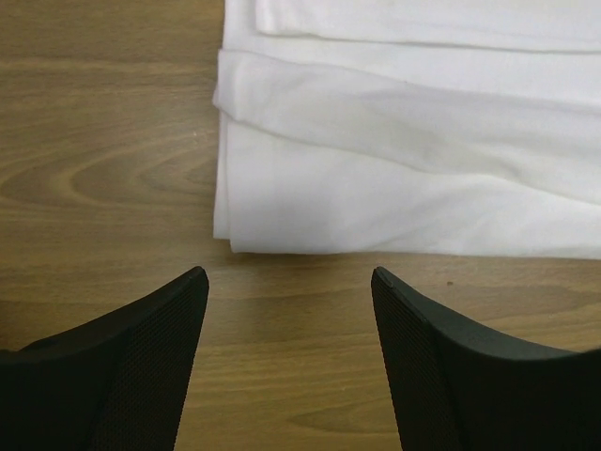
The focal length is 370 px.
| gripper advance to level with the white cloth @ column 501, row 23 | 9.6 centimeters |
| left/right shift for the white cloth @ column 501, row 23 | 9.6 centimeters to the right |
